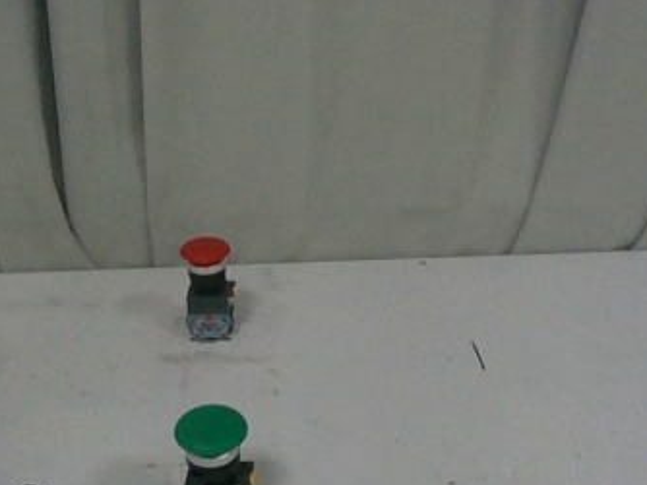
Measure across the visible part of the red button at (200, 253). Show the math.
True size ≈ 3.7 cm
Edge pixels: (181, 253), (229, 253)
Size in pixels = 229 − 181 = 48 px
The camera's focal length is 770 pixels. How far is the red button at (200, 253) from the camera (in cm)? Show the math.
Distance from the camera = focal length × true size / size in pixels = 770 × 3.7 / 48 = 59.4 cm
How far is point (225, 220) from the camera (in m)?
0.689
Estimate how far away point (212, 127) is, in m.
0.631
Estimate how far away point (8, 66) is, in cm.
58.9
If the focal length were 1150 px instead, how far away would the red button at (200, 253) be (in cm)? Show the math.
Distance from the camera = focal length × true size / size in pixels = 1150 × 3.7 / 48 = 88.6 cm
